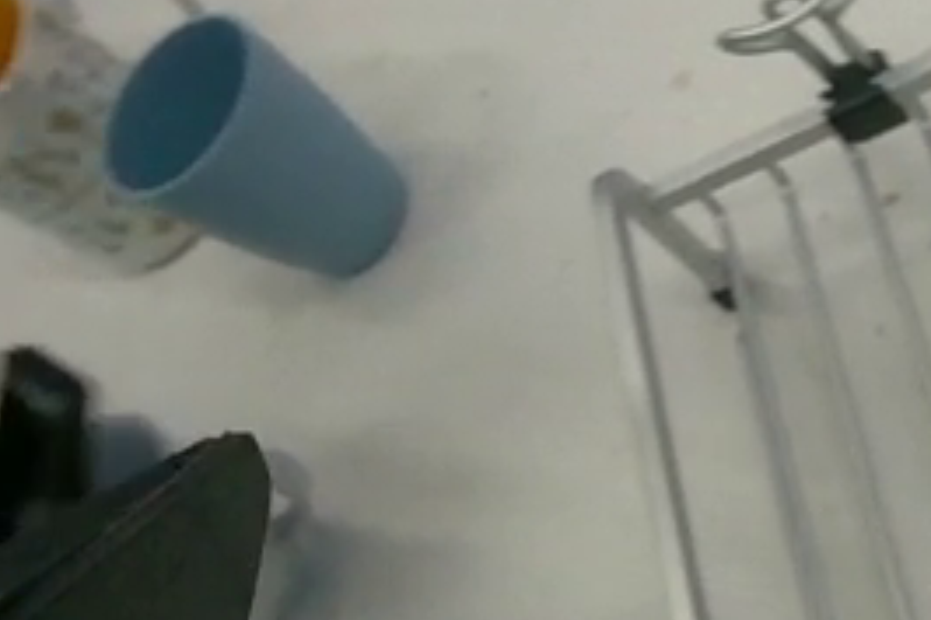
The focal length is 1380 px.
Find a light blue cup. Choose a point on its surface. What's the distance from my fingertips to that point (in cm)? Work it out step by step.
Where the fingertips would meet: at (655, 446), depth ≈ 14.9 cm
Light blue cup: at (225, 138), depth ≈ 48.5 cm
Ahead = object depth - fingertip depth = 48.5 - 14.9 = 33.6 cm
Right of the fingertips ≈ -15.5 cm
Down from the fingertips ≈ -6.8 cm
Total distance = √(ahead² + right² + down²) = √(33.6² + (-15.5)² + (-6.8)²) = 37.6 cm
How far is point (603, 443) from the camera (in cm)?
48.1
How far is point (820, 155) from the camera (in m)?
0.48
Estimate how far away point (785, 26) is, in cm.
35.9
